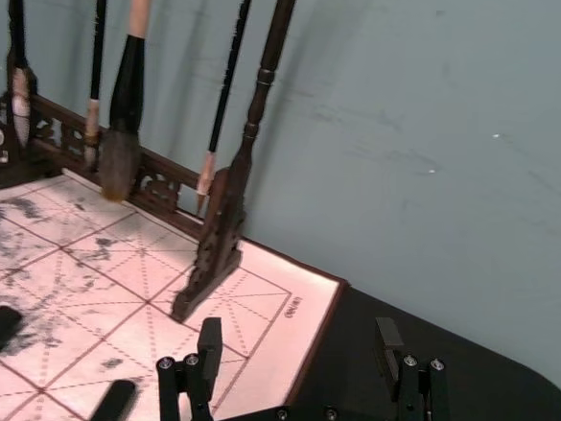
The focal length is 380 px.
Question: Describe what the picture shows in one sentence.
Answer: A robot gripper faces a dark table where brushes hang from a carved wooden stand over a pale sheet printed with a grid, in front of a blue-grey wall.

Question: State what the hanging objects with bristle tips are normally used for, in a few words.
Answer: Painting or writing calligraphy with ink

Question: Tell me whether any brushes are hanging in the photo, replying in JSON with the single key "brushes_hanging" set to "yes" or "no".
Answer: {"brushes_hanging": "yes"}

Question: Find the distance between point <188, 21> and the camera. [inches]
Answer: 15.2in.

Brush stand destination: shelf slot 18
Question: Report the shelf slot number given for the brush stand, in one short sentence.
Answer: The brush stand should go in shelf slot 18.

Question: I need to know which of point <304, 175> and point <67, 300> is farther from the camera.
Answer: Point <304, 175>.

